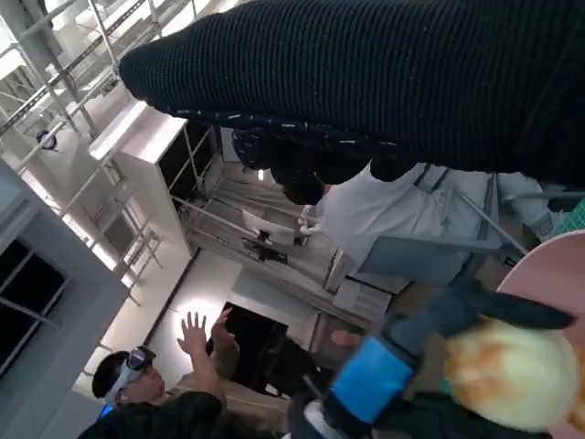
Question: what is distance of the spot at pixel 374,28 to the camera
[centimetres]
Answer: 9.9

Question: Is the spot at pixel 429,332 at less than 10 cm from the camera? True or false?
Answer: false

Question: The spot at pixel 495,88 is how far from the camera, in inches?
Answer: 3.6

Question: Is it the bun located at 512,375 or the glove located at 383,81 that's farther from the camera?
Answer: bun

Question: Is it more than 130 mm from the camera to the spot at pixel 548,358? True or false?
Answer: true

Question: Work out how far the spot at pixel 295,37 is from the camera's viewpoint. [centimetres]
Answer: 10.3

